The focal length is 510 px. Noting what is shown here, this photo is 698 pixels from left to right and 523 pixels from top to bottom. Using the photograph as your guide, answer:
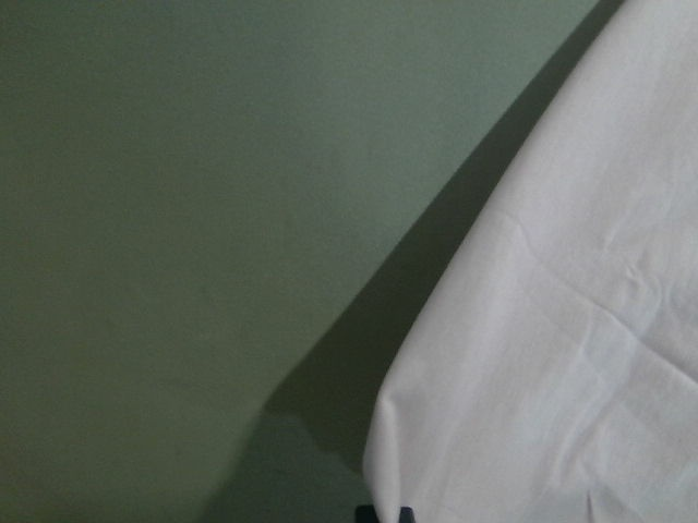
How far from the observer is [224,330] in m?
0.183

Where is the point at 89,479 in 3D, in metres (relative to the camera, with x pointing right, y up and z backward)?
(-0.091, -0.076, -0.177)

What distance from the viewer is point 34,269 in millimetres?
174

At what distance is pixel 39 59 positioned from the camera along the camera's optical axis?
0.174m

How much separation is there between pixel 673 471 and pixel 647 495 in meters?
0.015

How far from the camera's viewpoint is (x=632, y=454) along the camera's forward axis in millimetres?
209

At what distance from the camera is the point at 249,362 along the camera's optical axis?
0.184 meters

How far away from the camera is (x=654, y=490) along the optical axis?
0.692ft

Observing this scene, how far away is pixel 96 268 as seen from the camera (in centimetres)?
17.7

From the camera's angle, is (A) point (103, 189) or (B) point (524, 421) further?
(B) point (524, 421)

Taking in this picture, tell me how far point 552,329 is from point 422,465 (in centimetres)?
7.6

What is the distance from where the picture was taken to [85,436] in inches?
6.97

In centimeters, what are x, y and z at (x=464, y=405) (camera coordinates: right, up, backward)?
(4.4, -5.4, -19.3)

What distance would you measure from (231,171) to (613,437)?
185 millimetres

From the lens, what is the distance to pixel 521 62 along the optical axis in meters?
0.196

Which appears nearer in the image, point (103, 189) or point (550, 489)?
point (103, 189)

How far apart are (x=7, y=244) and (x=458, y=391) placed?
0.169m

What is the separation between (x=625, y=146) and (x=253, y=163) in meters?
0.146

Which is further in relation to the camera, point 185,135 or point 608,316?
point 608,316

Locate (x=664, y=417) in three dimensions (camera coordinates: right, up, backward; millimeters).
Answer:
(131, -64, -211)

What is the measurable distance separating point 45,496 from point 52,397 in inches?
1.37
